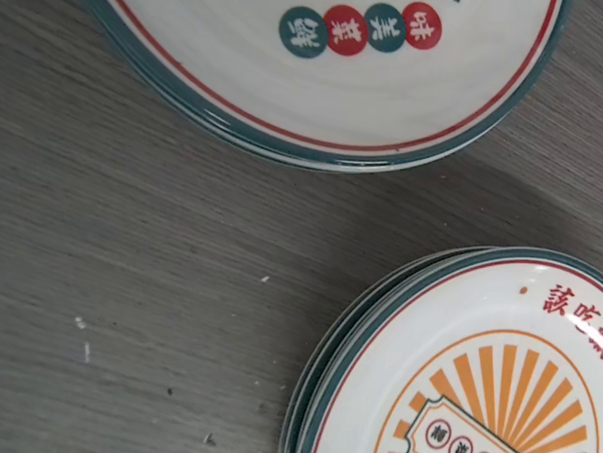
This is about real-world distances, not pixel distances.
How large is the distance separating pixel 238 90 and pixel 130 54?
32mm

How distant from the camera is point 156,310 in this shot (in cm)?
22.1

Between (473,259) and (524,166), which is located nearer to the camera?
(473,259)

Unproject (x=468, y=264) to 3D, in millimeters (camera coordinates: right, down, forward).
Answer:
(66, 14, 187)

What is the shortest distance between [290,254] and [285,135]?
2.47 inches

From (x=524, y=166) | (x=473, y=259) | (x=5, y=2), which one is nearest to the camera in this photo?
(x=473, y=259)

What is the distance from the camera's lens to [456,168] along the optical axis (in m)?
0.24

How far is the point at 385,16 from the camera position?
200 millimetres

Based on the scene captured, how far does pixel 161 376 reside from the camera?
8.71 inches

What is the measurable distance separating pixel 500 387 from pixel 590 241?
107 millimetres

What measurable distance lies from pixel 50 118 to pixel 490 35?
172 mm

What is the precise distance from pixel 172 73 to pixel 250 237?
0.07 metres

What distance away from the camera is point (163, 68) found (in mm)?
174

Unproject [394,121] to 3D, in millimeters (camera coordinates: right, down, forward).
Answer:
(37, -38, 190)

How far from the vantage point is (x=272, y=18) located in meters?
0.19

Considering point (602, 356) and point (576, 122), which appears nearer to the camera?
point (602, 356)

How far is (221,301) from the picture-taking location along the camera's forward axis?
225 mm

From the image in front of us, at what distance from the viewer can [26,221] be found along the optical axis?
215mm

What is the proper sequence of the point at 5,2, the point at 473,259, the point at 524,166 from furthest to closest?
the point at 524,166, the point at 5,2, the point at 473,259

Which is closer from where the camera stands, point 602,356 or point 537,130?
point 602,356

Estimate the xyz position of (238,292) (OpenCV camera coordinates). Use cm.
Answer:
(-2.3, 2.6, 22.6)

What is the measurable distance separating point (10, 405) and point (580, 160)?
0.27 metres

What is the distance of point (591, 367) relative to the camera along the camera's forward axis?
0.21m
